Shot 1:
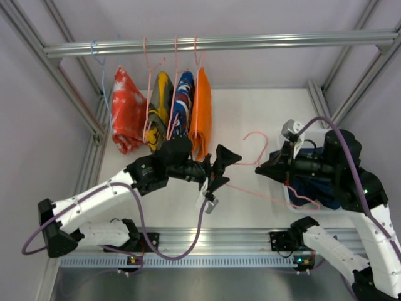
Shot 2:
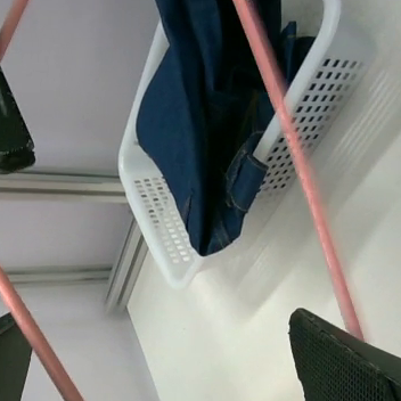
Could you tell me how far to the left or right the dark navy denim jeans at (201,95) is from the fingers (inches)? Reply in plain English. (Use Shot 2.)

About 1.5 inches right.

